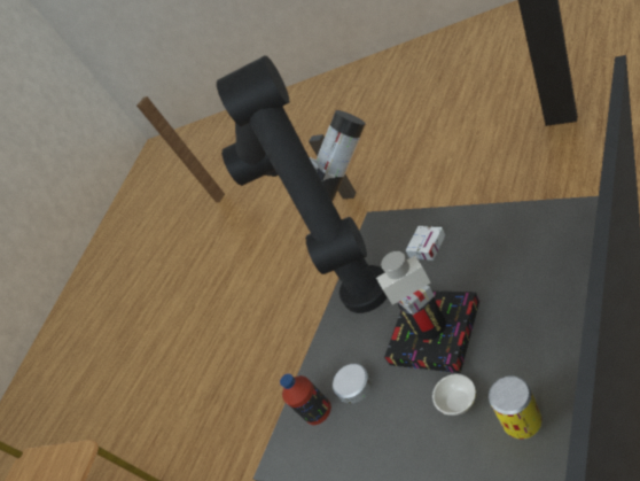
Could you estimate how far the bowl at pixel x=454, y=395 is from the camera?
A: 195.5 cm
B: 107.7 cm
B
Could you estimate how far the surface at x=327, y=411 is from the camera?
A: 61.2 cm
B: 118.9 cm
B
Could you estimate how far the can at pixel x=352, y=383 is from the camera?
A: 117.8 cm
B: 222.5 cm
A
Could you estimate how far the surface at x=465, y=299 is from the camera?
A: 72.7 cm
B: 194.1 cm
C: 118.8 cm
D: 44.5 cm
C
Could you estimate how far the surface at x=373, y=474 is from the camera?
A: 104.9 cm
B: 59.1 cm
A
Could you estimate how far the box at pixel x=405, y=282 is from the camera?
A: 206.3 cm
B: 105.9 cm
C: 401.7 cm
B
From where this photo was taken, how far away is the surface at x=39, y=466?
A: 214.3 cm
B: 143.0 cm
A
